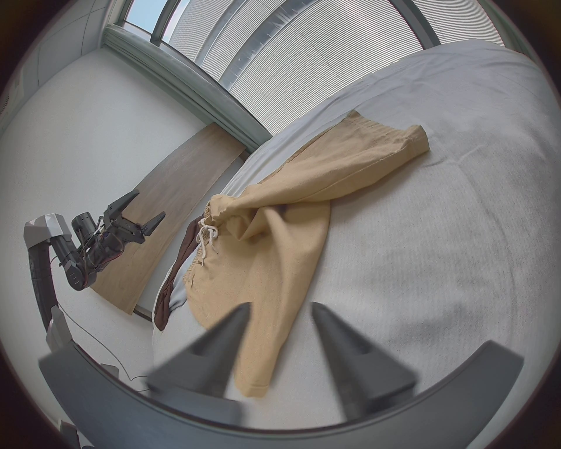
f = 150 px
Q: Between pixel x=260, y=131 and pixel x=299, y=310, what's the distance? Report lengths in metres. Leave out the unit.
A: 1.338
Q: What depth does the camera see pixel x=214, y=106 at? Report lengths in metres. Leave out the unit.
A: 0.976
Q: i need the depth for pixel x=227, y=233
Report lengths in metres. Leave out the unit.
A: 0.322
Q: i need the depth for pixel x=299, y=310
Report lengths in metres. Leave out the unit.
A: 0.116
